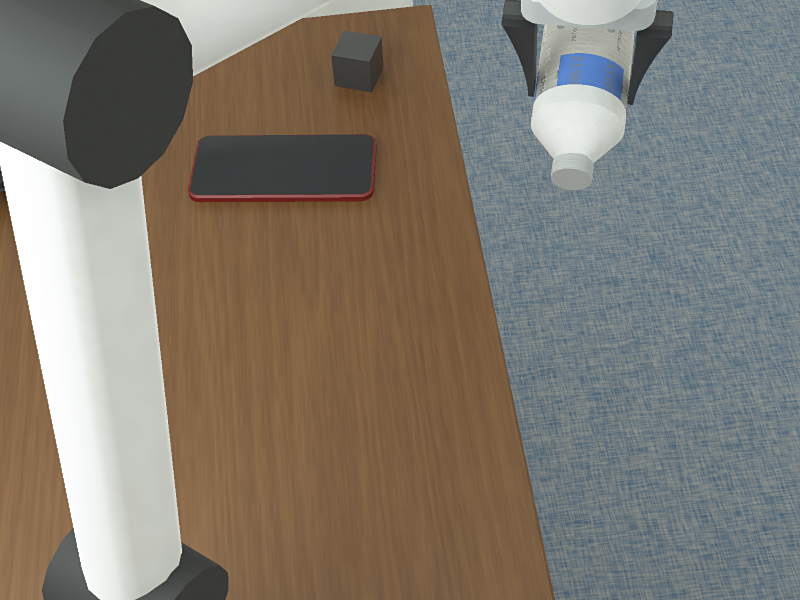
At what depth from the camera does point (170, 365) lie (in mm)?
915

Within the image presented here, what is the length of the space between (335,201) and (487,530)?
1.061ft

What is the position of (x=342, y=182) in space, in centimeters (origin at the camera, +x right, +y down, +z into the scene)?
(-4.7, -9.7, 101.6)

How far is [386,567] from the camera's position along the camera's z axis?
80.4cm

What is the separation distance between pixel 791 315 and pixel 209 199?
1131 millimetres

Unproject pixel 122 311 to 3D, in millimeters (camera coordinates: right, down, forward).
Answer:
(-108, 4, 480)

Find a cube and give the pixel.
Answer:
[357, 61]

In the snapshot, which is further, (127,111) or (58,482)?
(58,482)

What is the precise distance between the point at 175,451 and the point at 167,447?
0.316 metres

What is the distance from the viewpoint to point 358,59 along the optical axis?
1.072 m

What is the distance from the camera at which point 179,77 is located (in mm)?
432

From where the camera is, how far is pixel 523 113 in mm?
2167

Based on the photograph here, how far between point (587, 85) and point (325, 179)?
0.787 feet

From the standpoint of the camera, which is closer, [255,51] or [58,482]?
[58,482]

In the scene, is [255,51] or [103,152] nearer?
[103,152]

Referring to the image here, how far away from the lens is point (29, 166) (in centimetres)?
42.7

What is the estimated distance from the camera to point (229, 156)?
3.418 feet

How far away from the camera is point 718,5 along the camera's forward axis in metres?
2.331
